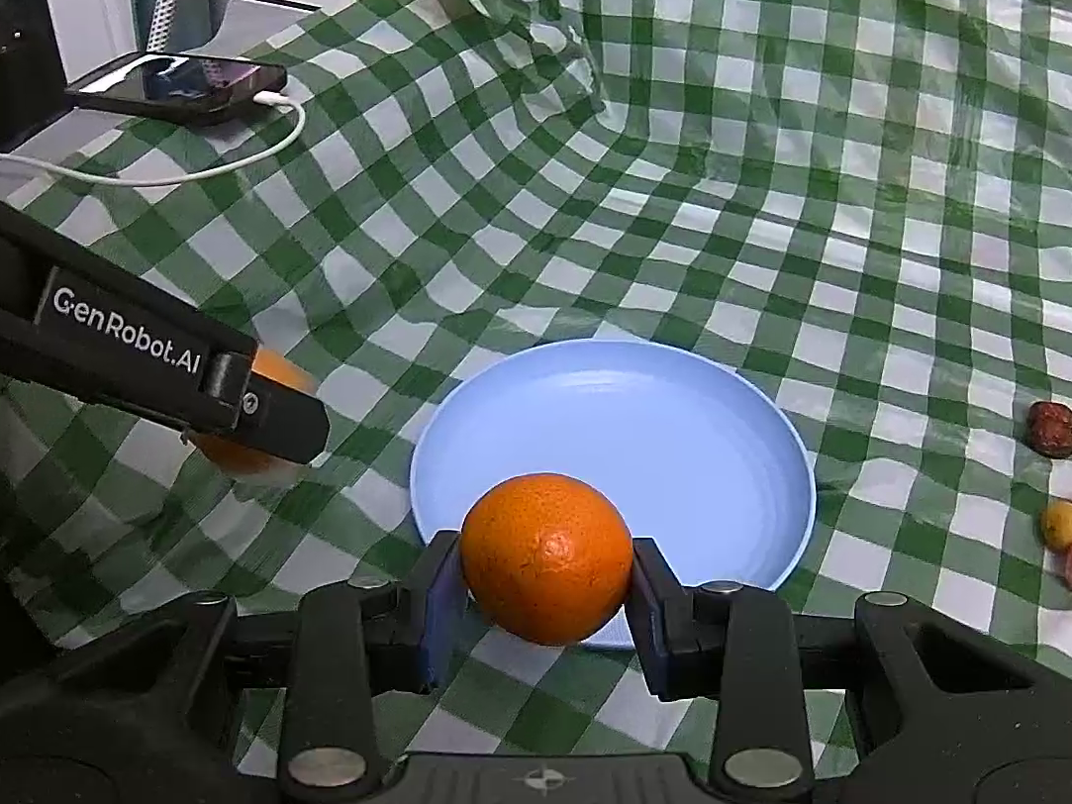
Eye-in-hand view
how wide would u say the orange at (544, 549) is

3.0 cm.

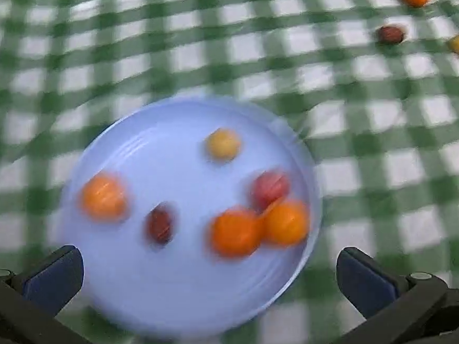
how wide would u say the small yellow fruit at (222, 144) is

2.8 cm.

